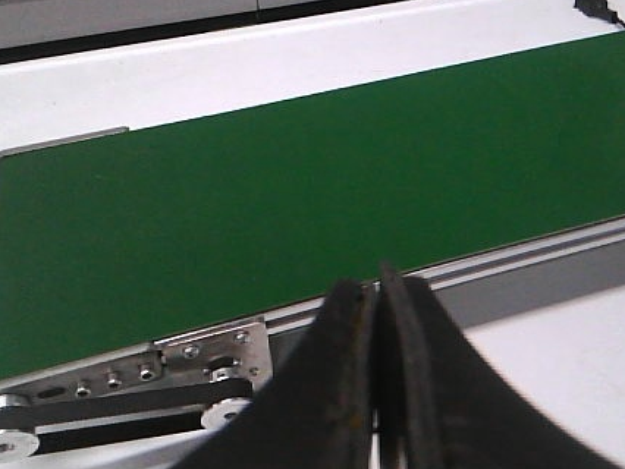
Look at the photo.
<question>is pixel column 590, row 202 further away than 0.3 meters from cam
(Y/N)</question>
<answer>Y</answer>
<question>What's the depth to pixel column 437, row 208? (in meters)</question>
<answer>0.392 meters</answer>
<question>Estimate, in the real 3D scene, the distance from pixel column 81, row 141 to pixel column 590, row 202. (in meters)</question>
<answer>0.297 meters</answer>
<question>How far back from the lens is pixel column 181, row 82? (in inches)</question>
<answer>22.6 inches</answer>
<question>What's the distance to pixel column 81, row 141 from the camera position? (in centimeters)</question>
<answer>43.9 centimeters</answer>
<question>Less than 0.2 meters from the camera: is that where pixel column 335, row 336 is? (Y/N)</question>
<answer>Y</answer>
